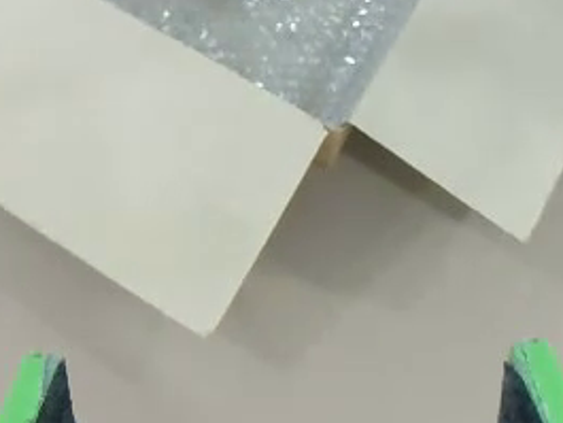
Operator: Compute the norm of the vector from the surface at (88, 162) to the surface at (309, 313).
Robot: 163 mm
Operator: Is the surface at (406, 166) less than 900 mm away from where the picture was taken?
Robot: yes
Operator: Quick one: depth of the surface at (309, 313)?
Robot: 467 mm
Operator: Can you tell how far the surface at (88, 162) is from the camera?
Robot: 400 mm
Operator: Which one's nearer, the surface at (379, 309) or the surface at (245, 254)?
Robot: the surface at (245, 254)
